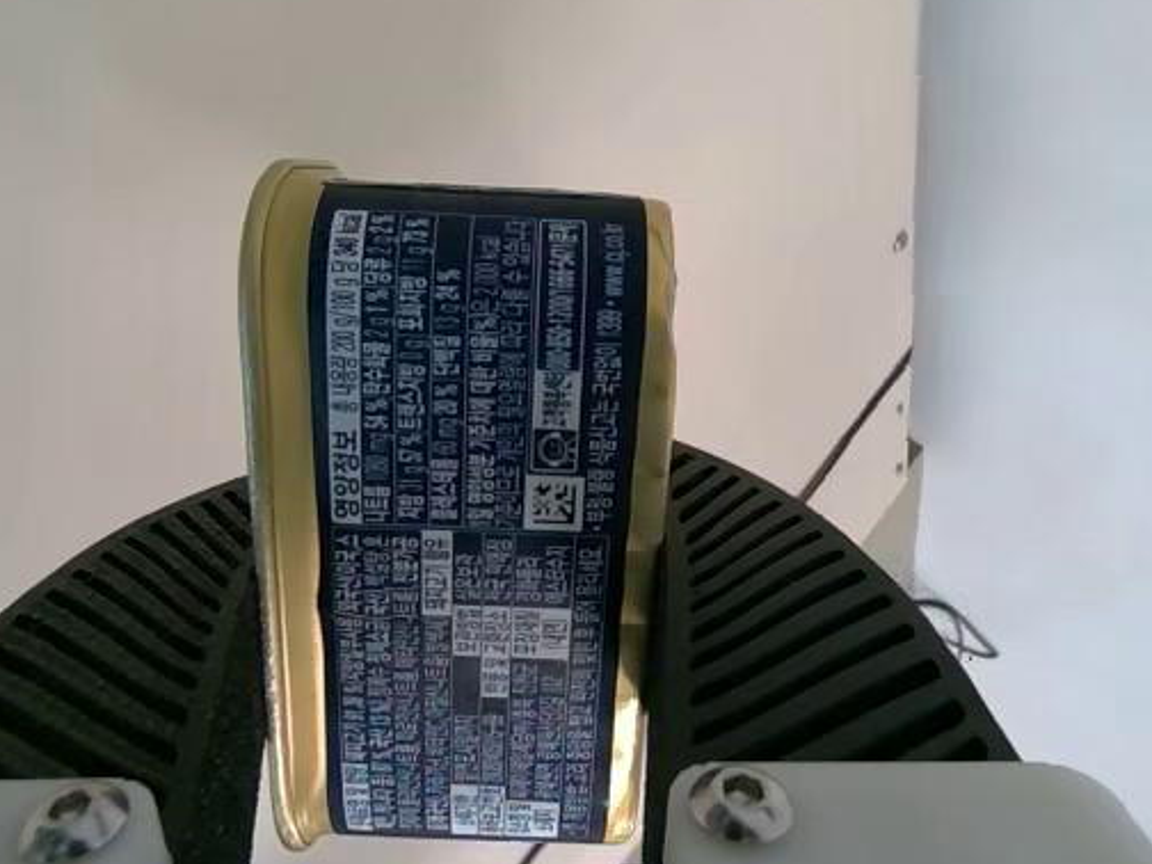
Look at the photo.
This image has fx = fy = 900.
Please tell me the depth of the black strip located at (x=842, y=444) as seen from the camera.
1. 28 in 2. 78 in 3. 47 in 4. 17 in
1
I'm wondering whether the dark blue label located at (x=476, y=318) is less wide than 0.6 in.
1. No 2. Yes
1
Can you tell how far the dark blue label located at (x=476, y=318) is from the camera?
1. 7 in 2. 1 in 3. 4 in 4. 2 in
3
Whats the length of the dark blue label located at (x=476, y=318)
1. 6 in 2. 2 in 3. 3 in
3
